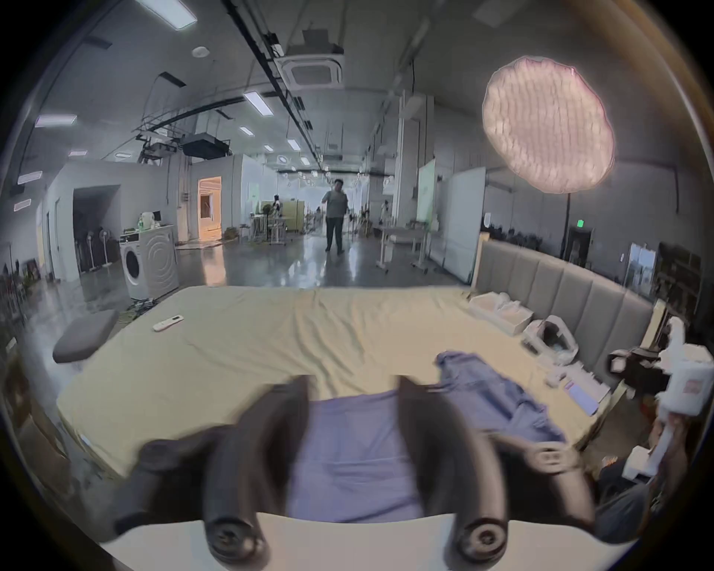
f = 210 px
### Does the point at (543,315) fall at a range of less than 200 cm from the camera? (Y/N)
Y

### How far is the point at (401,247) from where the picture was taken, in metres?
5.768 m

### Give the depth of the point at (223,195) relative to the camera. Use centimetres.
573.4 cm

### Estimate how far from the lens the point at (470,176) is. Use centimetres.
265.0 cm

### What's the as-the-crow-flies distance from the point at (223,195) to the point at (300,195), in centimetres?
271.5 cm

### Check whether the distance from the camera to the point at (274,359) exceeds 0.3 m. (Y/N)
Y

